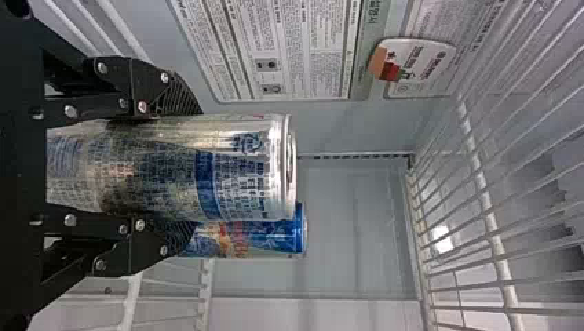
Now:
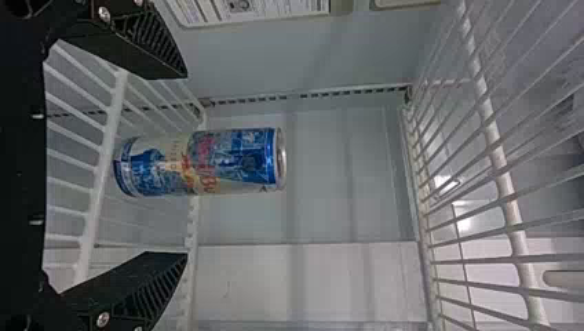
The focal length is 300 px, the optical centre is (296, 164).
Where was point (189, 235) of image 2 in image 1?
[204, 286]
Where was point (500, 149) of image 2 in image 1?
[498, 239]
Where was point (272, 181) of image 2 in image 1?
[298, 250]
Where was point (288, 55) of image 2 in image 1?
[308, 126]
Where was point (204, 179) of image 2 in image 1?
[237, 247]
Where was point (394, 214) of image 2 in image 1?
[398, 272]
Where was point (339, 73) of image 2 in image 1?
[351, 141]
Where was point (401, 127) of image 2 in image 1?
[403, 188]
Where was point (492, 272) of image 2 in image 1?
out of view
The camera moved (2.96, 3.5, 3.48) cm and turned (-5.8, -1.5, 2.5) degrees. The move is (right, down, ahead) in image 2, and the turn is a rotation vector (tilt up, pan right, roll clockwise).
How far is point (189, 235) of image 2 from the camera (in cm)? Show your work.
Match in image 1: (204, 286)
Lens distortion: small
With the camera's turn undone = (204, 286) rotated by (5.8, 1.5, -2.5) degrees = (220, 255)
Shift in x = 220 - 189 = 31 px
Pixels from centre = 220 - 296 = -76 px
Depth = (focal length * move right - pixels from centre * move ahead) / shift = (300 * 2.96 - (-76) * 3.48) / 31 = (888 - (-264.48)) / 31 = 1152.48 / 31 = 37.2 cm
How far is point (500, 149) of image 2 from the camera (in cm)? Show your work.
Match in image 1: (498, 239)
Lens distortion: small
With the camera's turn undone = (498, 239) rotated by (5.8, 1.5, -2.5) degrees = (508, 200)
Shift in y = 200 - 149 = 51 px
Pixels from centre = 200 - 164 = 36 px
Depth = (focal length * move down - pixels from centre * move ahead) / shift = (300 * 3.5 - 36 * 3.48) / 51 = (1050 - 125.28) / 51 = 924.72 / 51 = 18.1 cm
